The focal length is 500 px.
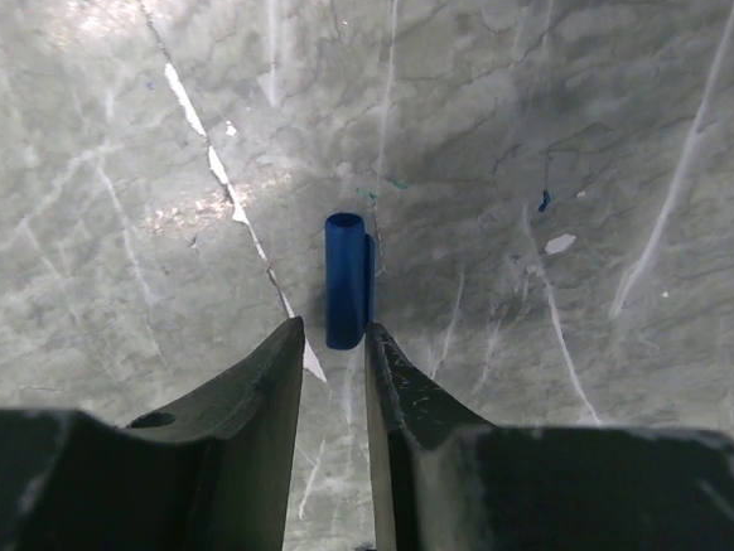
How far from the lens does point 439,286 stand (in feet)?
0.497

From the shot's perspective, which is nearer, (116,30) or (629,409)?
(116,30)

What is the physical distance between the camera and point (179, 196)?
0.140 meters

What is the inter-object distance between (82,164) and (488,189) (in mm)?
114

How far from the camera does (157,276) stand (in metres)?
0.154

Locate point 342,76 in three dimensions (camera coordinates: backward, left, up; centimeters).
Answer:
(-12.1, 0.6, 4.9)

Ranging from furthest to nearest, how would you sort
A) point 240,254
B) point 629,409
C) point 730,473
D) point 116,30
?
point 629,409 → point 240,254 → point 116,30 → point 730,473

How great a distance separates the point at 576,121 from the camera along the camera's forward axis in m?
0.125

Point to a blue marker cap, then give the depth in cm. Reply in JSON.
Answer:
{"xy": [349, 279], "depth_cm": 14.3}

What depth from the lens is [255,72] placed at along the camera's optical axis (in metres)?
0.122

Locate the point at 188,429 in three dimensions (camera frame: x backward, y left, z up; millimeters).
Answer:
(-67, 25, -21)

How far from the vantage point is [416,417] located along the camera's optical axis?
77 mm

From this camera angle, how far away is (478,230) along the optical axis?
14.1cm

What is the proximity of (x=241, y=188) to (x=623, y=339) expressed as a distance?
127 millimetres

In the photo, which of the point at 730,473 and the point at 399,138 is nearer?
the point at 730,473

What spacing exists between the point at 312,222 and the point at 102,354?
95mm

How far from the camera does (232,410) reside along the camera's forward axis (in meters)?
0.079

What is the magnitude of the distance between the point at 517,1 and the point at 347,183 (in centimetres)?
5.9
